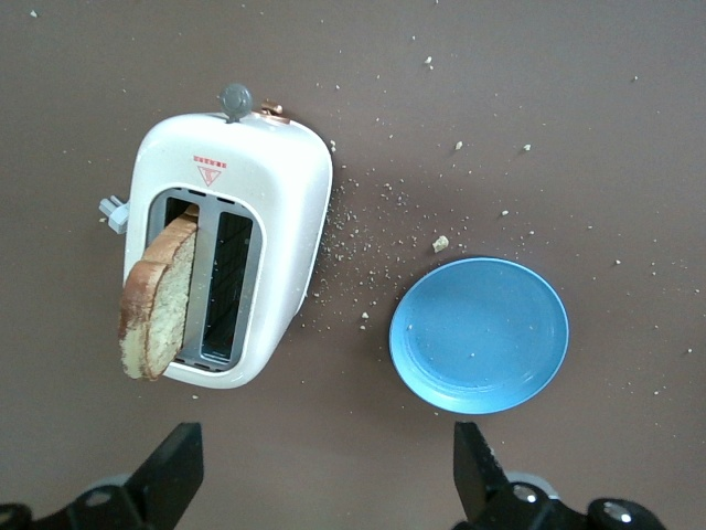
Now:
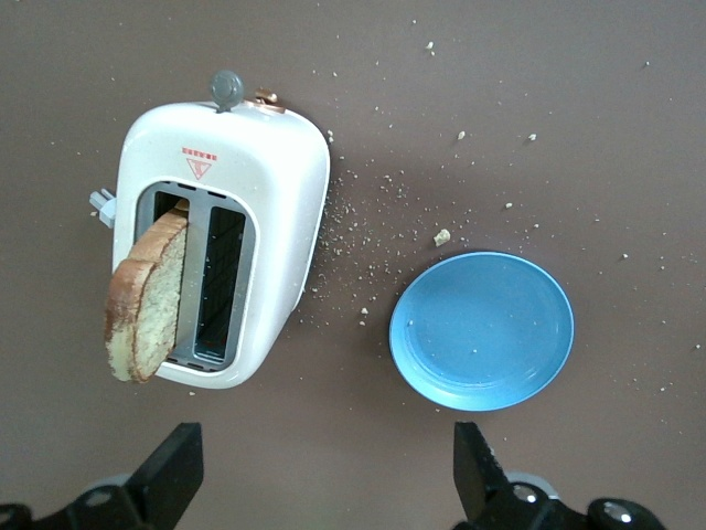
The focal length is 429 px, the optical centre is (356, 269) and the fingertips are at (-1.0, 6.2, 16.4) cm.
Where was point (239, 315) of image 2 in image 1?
[245, 316]
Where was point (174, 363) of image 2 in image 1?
[182, 364]
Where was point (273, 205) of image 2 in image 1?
[278, 211]
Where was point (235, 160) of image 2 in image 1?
[244, 168]
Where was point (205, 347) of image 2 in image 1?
[211, 348]
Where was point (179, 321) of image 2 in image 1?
[187, 323]
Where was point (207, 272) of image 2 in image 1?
[215, 275]
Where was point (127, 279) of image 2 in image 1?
[142, 280]
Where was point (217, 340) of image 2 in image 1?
[223, 342]
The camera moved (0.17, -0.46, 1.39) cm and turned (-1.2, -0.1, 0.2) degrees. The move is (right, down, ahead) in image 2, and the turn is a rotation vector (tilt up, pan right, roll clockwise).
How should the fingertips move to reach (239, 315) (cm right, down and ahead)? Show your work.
In image 1: (245, 316)
Lens distortion: small
Corrected for the turn = (245, 316) rotated by (1.2, 0.1, -0.2) degrees = (246, 307)
Disparity in y = 307 - 315 = -8 px, too small to triangulate
Depth ≈ 32.4 cm
Right of the camera = (x - centre x) * depth / focal length = (239 - 356) * 32.4 / 429 = -8.8 cm
Down from the camera = (y - centre y) * depth / focal length = (315 - 269) * 32.4 / 429 = 3.5 cm
From the fingertips = (right, down, depth) - fingertips = (-8.8, 3.5, 32.4) - (-1.0, 6.2, 16.4) = (-7.8, -2.7, 16.0) cm
Between the fingers? no
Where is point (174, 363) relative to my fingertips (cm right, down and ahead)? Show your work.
In image 1: (182, 364)
Lens distortion: small, but the parallax is too slight for a reliable depth
Depth ≈ 34.7 cm
Right of the camera = (x - centre x) * depth / focal length = (174 - 356) * 34.7 / 429 = -14.7 cm
Down from the camera = (y - centre y) * depth / focal length = (363 - 269) * 34.7 / 429 = 7.6 cm
From the fingertips = (right, down, depth) - fingertips = (-14.7, 7.6, 34.7) - (-1.0, 6.2, 16.4) = (-13.7, 1.4, 18.3) cm
Between the fingers? no
